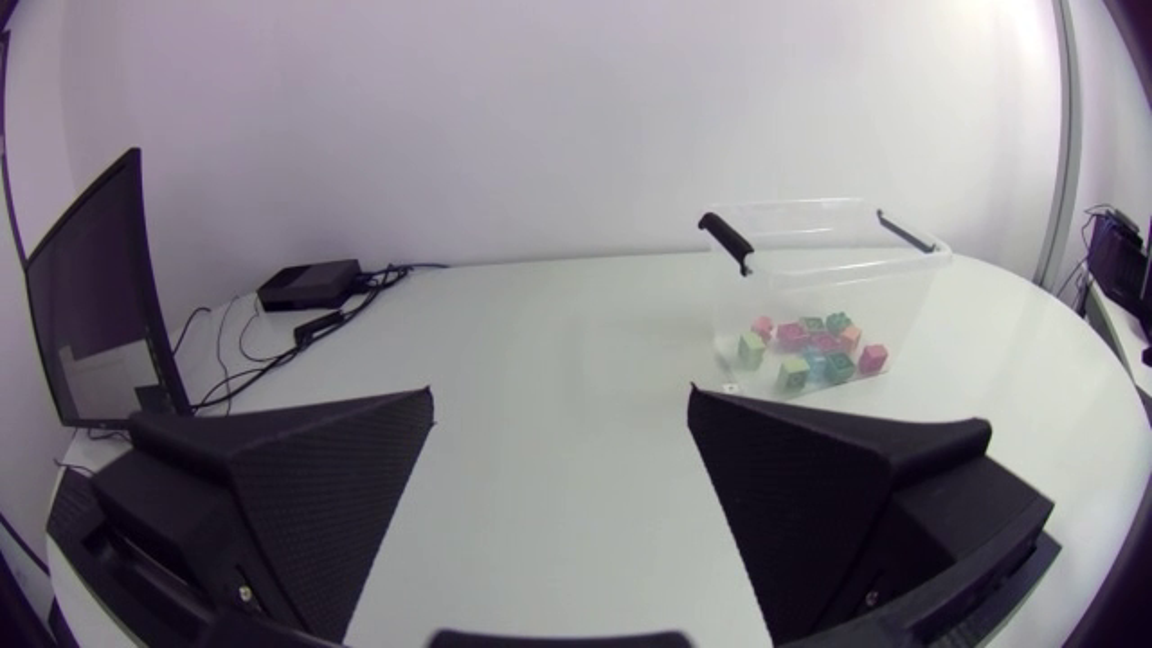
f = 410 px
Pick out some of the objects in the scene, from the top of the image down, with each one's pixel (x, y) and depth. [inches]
- black power adapter box: [324, 285], 27.7 in
- clear plastic bin: [810, 294], 11.6 in
- red block: [792, 337], 13.1 in
- green block: [751, 350], 15.0 in
- red block: [873, 357], 14.7 in
- green block: [839, 368], 14.7 in
- green block: [794, 371], 14.3 in

